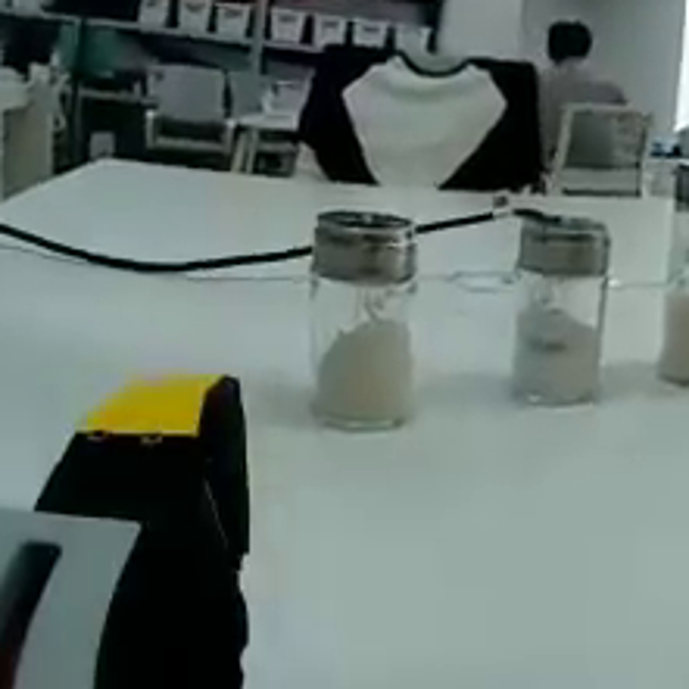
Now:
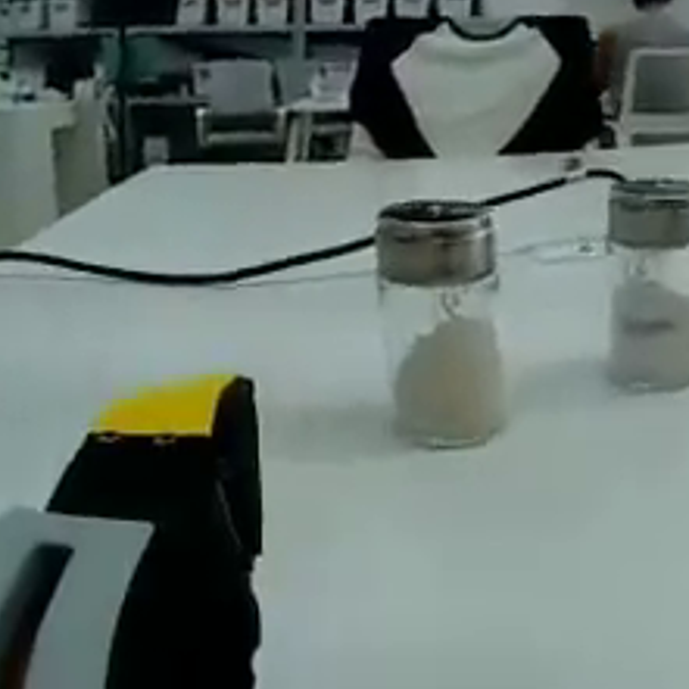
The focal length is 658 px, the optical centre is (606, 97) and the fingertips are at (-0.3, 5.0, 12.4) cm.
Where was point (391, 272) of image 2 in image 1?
[322, 269]
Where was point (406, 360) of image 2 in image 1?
[328, 352]
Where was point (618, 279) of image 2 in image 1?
[525, 302]
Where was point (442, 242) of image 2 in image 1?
[371, 245]
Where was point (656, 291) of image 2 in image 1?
[559, 318]
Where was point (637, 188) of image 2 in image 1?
[548, 222]
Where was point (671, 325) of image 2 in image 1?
[567, 348]
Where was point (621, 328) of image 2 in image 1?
[523, 347]
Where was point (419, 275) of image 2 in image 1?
[347, 273]
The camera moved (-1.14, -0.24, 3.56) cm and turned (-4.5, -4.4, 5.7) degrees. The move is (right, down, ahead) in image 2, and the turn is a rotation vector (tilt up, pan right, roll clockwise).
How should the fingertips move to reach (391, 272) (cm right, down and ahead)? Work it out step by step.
In image 1: (322, 269)
Lens distortion: too large to triangulate
Depth by eye ~ 21.9 cm
Right of the camera ~ -7.7 cm
Down from the camera ~ 6.2 cm
Offset = (right, down, depth) - fingertips = (-7.7, 6.2, 21.9) - (-0.3, 5.0, 12.4) = (-7.4, 1.2, 9.5) cm
Between the fingers? no
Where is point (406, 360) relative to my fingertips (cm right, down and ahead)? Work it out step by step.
In image 1: (328, 352)
Lens distortion: too large to triangulate
Depth by eye ~ 21.8 cm
Right of the camera ~ -7.3 cm
Down from the camera ~ 9.6 cm
Offset = (right, down, depth) - fingertips = (-7.3, 9.6, 21.8) - (-0.3, 5.0, 12.4) = (-7.0, 4.6, 9.4) cm
Between the fingers? no
